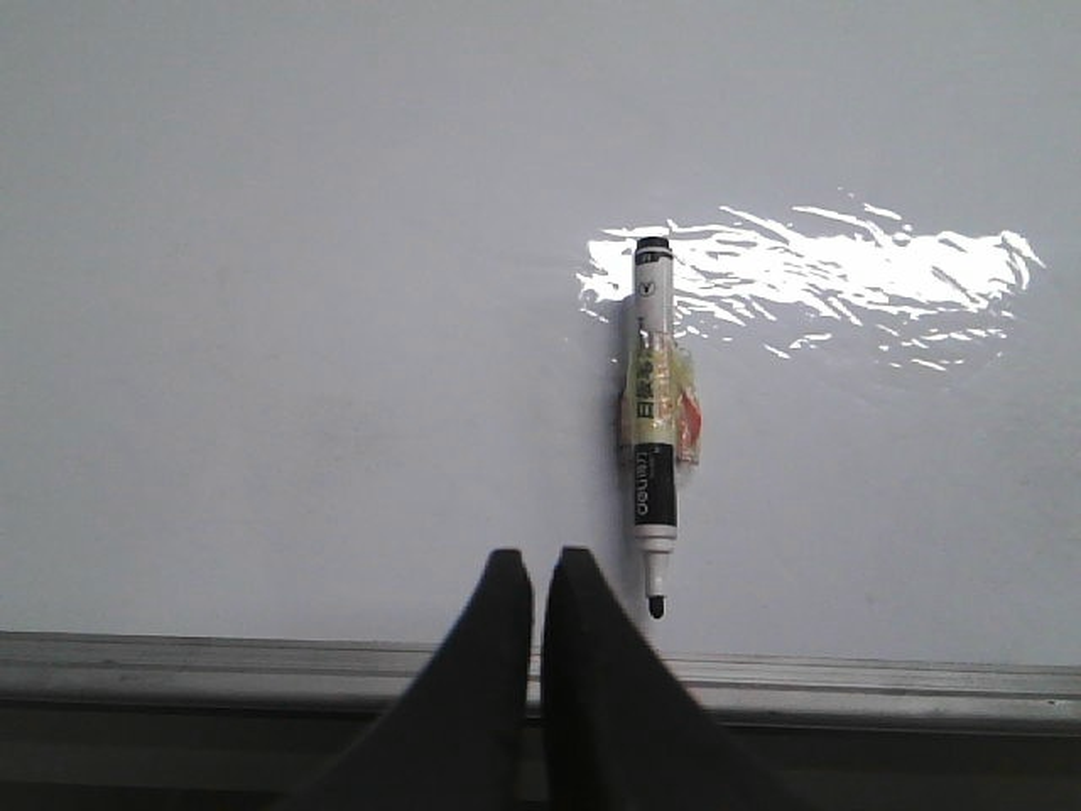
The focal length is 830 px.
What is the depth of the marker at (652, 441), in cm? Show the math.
True size ≈ 13.6 cm
Opposite edges: (652, 237), (652, 615)
Apparent size = 615 - 237 = 378 px
Distance = focal length · true size / apparent size = 830 · 13.6 / 378 = 29.9 cm
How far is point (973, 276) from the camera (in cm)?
34.5
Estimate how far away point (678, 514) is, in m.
0.304
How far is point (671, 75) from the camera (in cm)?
37.6
